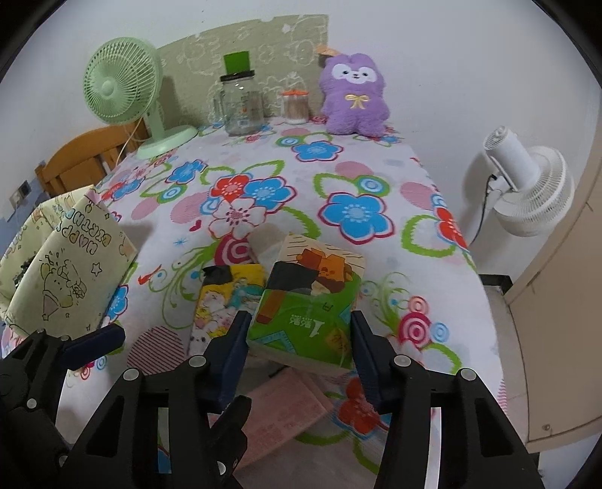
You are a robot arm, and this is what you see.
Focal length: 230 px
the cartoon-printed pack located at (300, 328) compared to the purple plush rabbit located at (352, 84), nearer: cartoon-printed pack
